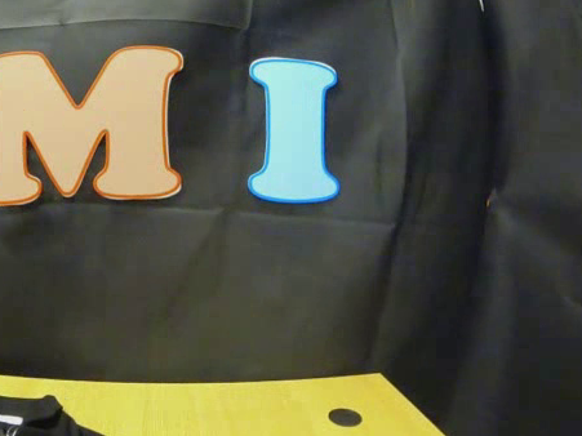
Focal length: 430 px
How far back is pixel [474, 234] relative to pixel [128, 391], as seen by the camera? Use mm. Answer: 330
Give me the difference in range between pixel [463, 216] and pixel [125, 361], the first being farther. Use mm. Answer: 236
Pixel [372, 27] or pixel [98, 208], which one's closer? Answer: pixel [98, 208]
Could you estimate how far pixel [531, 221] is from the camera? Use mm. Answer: 829
